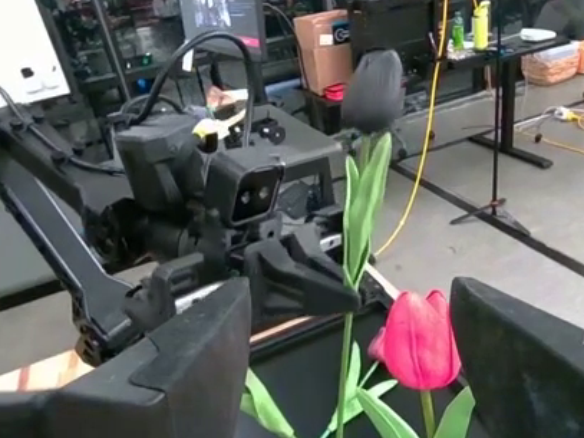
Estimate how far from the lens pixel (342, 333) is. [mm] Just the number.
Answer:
676
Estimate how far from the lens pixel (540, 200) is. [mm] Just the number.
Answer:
2563
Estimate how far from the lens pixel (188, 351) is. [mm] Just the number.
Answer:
70
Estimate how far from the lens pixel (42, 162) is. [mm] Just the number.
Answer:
447
